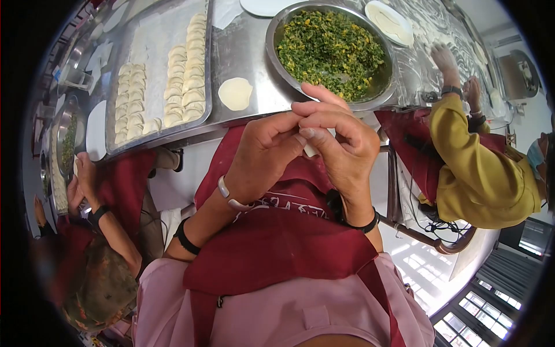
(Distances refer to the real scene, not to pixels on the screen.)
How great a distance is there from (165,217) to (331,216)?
583 mm

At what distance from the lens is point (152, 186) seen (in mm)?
907

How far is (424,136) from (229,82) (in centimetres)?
56.7

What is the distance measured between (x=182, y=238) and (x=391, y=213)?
725 millimetres

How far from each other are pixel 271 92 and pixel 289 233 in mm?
302

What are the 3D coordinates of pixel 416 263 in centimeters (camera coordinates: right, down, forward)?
(312.6, 222.1, 316.1)

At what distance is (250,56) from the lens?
338 millimetres

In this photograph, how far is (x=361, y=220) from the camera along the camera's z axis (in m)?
0.245

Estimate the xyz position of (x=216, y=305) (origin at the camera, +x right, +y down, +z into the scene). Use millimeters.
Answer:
(-73, 130, 129)

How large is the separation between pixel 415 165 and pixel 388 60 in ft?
1.137

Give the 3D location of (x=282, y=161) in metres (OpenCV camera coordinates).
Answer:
(-0.008, -0.012, 0.185)

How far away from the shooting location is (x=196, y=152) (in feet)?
3.024

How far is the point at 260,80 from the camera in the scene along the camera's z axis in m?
0.355

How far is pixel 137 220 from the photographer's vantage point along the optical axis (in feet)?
1.279

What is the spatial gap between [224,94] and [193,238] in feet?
0.945

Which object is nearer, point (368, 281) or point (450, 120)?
point (368, 281)

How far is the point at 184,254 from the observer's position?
0.213 meters

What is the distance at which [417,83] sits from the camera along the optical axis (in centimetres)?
38.8

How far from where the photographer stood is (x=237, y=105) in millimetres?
341
